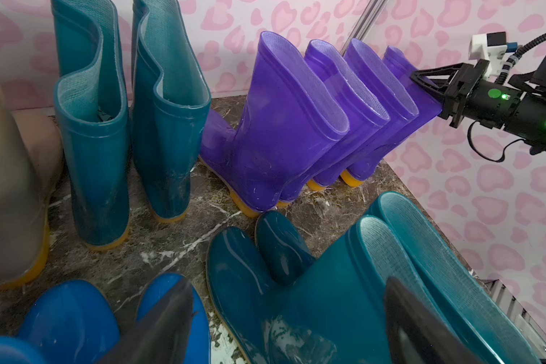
Tracing a straight line with your finger from the purple boot at column 293, row 123 toward the dark teal rain boot at column 170, row 88, do you move right or left? Left.
Which way, left or right in the camera's view, would the dark teal rain boot at column 170, row 88 move if kicked on the side turned away from the purple boot at column 293, row 123? Right.
If someone blew on the bright blue boot at column 69, row 326 from the side facing the middle of the photo, which way would it drift in the image, right or left? Left.
If your eyes travel up the frame, which of the bright blue boot at column 69, row 326 or the dark teal rain boot at column 170, row 88 is the final one they meet? The dark teal rain boot.
